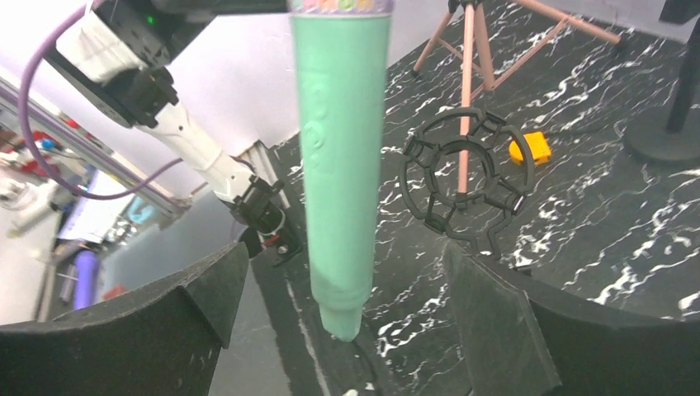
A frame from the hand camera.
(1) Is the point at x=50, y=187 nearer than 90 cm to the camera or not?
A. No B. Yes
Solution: A
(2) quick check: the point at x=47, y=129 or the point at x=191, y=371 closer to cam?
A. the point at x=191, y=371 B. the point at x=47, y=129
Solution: A
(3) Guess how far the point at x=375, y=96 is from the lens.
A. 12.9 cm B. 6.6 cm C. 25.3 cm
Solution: A
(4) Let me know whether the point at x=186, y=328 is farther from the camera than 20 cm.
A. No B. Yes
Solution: A
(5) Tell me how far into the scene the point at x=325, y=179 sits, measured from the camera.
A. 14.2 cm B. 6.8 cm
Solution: A
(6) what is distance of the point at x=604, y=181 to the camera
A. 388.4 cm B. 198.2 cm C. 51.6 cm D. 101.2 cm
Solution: C
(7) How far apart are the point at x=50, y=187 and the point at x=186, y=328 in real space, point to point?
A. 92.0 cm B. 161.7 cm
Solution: B
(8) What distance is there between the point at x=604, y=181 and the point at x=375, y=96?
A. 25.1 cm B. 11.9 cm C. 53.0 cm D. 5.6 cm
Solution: C
